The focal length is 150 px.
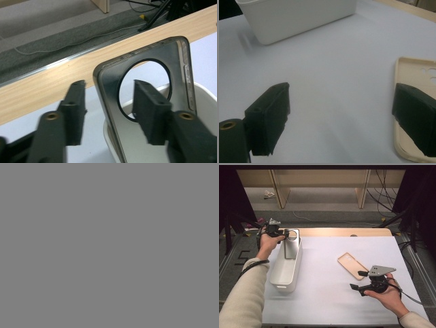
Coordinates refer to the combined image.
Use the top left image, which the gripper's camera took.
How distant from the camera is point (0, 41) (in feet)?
4.592

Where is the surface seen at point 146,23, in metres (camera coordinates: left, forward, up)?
(-0.372, 1.496, 0.579)

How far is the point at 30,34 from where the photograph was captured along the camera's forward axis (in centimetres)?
144.9

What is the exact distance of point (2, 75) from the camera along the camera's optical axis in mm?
1156

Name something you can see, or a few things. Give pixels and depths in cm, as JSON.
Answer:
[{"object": "case", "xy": [173, 51], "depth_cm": 12.3}]

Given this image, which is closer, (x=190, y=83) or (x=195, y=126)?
(x=195, y=126)

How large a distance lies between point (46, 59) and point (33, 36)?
0.377 metres

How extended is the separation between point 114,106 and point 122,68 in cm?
2.9

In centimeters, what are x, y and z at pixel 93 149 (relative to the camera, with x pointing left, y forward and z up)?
(2.1, 19.5, -9.1)

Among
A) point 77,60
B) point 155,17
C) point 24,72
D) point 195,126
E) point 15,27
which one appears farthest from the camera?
point 15,27

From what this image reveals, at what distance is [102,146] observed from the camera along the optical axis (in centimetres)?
19.8

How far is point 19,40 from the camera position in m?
1.406

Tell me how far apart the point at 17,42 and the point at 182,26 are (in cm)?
150.3

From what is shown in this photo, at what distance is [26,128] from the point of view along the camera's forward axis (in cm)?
21.1

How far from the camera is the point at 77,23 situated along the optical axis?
154.2cm

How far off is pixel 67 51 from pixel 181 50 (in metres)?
1.271

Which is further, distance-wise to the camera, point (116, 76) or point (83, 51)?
point (83, 51)

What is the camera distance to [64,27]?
150.7 cm
